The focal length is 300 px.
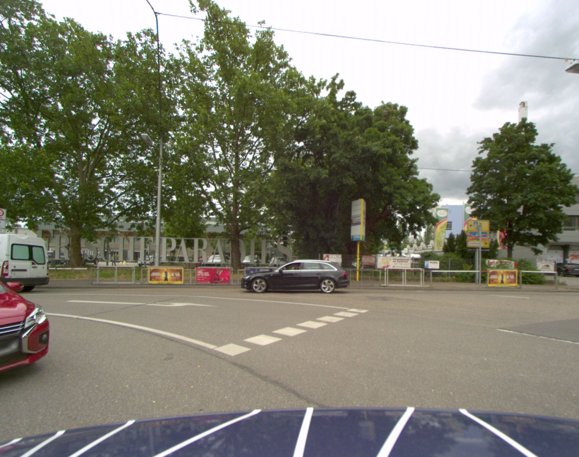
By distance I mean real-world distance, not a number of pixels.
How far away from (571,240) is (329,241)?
3756 cm

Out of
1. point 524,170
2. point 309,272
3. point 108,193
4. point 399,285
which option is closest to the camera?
point 309,272

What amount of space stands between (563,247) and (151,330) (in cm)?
5264

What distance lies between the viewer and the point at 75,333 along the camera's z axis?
6.31 meters

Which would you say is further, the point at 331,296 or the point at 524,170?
the point at 524,170

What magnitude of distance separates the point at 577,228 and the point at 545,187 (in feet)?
96.8

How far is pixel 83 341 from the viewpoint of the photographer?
578cm

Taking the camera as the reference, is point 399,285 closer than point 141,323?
No

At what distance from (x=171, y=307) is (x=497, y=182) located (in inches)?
839

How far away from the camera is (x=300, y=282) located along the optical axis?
39.6 ft

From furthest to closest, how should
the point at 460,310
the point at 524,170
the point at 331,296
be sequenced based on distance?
the point at 524,170 > the point at 331,296 > the point at 460,310

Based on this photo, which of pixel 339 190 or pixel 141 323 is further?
pixel 339 190

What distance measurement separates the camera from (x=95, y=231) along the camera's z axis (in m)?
21.8

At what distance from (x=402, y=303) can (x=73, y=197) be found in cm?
2679

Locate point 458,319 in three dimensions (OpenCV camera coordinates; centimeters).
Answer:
(448, 238, 731)

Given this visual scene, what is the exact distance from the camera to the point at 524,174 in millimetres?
19104

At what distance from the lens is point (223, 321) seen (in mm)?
7222

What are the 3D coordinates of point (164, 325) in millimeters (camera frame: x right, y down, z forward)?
(-2842, 2253, 6899)

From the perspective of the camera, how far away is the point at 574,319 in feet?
24.3

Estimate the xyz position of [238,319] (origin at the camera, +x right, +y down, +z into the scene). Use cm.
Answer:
(-125, 232, 741)

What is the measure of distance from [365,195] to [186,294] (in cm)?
1219

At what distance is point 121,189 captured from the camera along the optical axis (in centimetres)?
2273

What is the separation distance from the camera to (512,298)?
11.8 m
